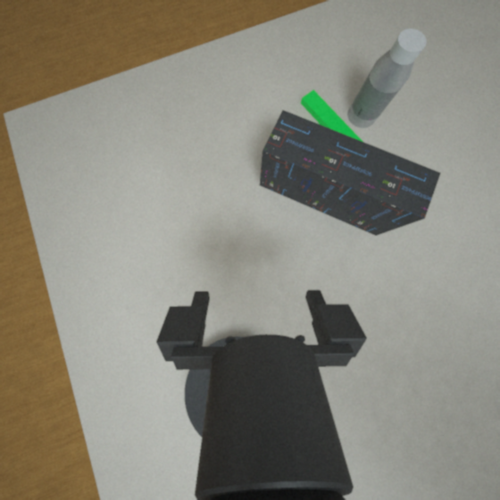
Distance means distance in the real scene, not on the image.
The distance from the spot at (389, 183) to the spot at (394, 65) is 14.5 centimetres.
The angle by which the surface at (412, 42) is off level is 0°.
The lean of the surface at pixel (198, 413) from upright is 68°.
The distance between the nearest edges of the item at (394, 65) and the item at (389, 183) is 9.6 centimetres.
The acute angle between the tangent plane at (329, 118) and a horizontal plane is 0°.
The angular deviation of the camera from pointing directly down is 8°.
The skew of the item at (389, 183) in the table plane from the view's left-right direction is 25°.
